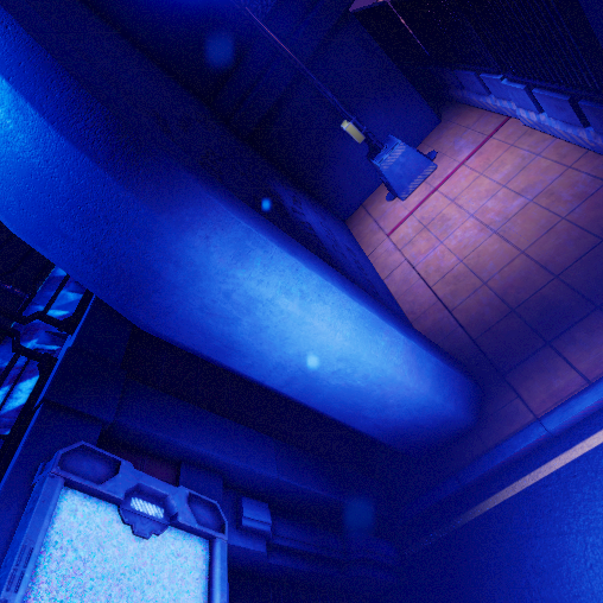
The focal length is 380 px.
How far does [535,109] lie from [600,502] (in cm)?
577

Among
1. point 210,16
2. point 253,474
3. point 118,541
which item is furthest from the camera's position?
point 210,16

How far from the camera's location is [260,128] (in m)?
8.48

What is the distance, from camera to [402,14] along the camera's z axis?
7.70 metres

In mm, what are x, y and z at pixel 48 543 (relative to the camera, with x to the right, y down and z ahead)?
(-1467, 1383, 2252)

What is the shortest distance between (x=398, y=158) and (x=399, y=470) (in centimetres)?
617

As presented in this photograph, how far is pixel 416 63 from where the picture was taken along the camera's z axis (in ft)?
30.2

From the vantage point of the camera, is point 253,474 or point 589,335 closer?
point 253,474

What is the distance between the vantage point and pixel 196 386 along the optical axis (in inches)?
189

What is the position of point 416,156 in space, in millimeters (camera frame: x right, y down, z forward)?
(2513, -3232, 8252)

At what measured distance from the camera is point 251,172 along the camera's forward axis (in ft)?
21.3

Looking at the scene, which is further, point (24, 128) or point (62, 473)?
point (24, 128)

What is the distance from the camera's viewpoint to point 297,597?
460 cm

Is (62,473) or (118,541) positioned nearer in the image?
(62,473)

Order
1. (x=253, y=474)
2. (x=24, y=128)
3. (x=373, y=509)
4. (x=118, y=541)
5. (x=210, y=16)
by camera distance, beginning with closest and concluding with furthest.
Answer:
(x=118, y=541) < (x=24, y=128) < (x=253, y=474) < (x=373, y=509) < (x=210, y=16)

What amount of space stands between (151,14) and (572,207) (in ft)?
27.8

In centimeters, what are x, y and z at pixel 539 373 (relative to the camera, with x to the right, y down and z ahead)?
(296, 87, 496)

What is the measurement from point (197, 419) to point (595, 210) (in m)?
5.87

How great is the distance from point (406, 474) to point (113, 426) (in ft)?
13.4

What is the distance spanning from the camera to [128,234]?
3.05 meters

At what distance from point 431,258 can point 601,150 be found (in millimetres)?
2898

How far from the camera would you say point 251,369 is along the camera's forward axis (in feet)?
12.9

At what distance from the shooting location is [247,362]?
3866 mm
